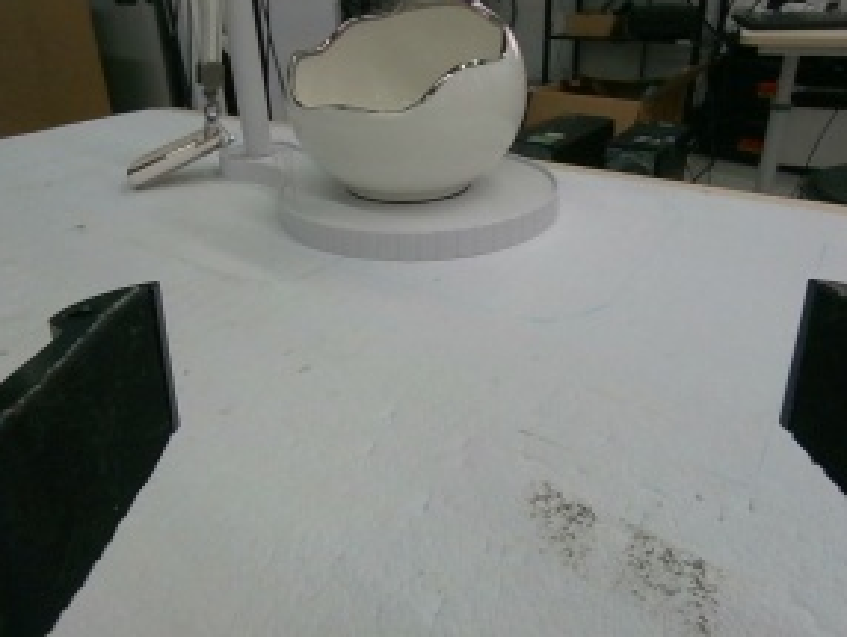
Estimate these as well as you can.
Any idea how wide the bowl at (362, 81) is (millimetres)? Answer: About 125 millimetres.
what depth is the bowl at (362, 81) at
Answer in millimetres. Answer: About 396 millimetres.
